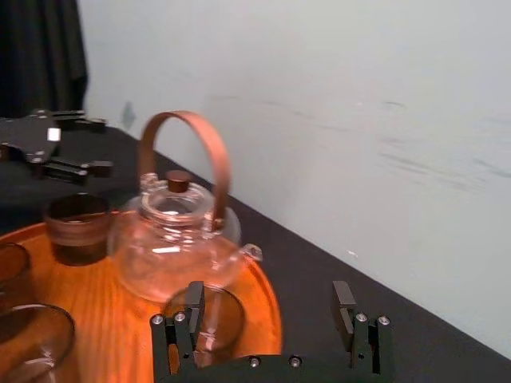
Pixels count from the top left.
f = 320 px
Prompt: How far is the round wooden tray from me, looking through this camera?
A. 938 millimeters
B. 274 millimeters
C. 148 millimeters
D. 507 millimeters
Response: B

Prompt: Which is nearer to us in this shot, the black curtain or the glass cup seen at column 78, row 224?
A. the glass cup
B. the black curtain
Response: A

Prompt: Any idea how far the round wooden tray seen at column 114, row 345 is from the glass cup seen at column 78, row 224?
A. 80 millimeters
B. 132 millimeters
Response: B

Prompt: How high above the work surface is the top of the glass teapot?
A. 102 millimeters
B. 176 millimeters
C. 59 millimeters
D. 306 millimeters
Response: B

